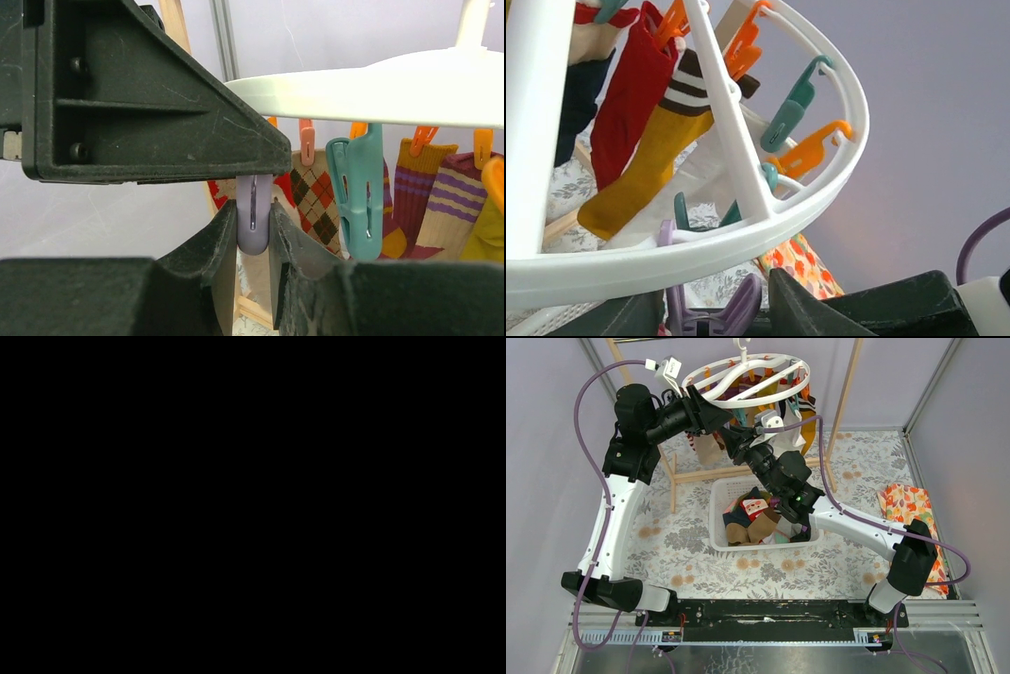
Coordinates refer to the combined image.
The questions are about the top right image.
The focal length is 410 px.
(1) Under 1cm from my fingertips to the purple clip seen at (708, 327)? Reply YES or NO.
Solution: NO
